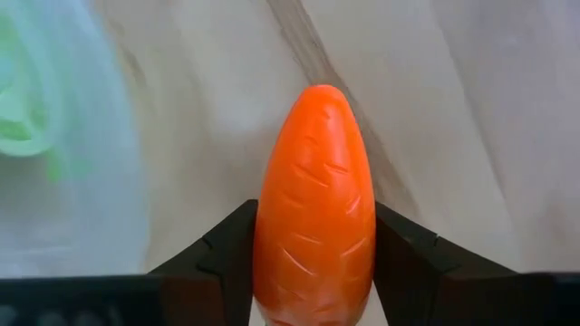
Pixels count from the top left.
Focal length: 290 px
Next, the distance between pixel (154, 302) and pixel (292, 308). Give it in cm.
It comes to 6.0 cm.
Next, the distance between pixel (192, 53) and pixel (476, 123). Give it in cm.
It comes to 12.5 cm.
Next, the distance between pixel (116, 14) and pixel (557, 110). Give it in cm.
It comes to 19.0 cm.
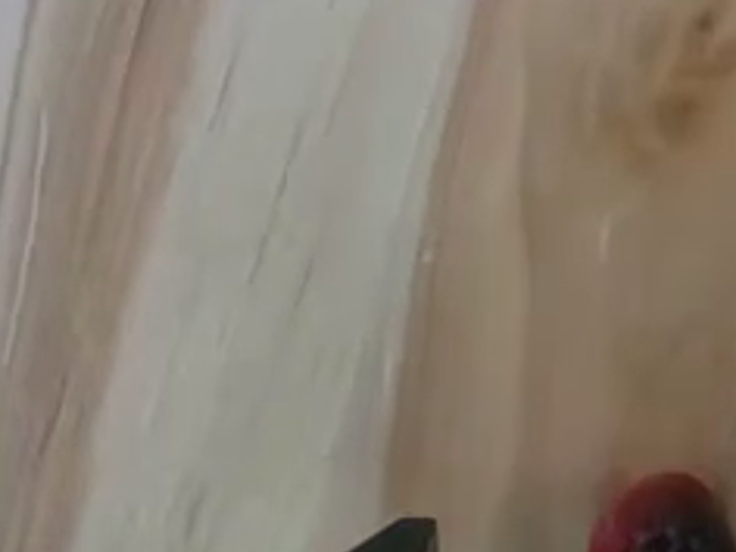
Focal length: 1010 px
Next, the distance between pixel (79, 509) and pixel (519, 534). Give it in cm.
It comes to 7.1 cm.
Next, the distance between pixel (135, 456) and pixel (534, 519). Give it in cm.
It comes to 6.2 cm.
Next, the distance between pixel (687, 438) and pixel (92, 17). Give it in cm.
It comes to 9.3 cm.
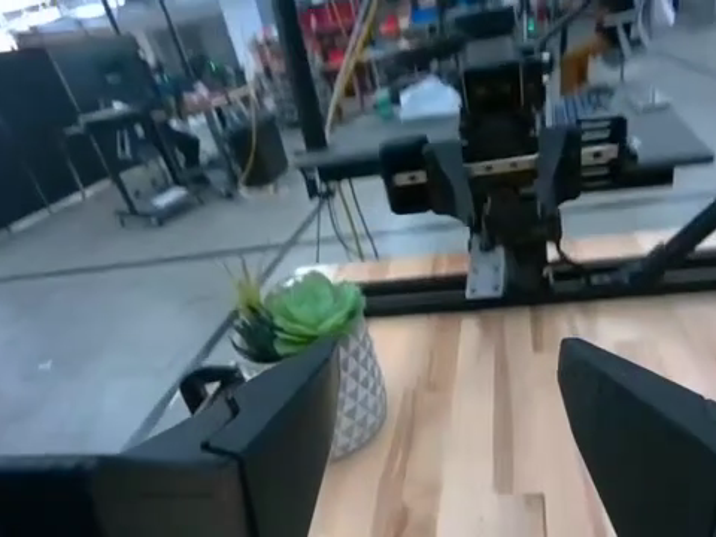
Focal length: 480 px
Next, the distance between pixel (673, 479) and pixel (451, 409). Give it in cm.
It comes to 47.3 cm.
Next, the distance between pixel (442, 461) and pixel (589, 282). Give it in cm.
It comes to 32.2 cm.
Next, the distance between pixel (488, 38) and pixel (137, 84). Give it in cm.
It comes to 476.6 cm.
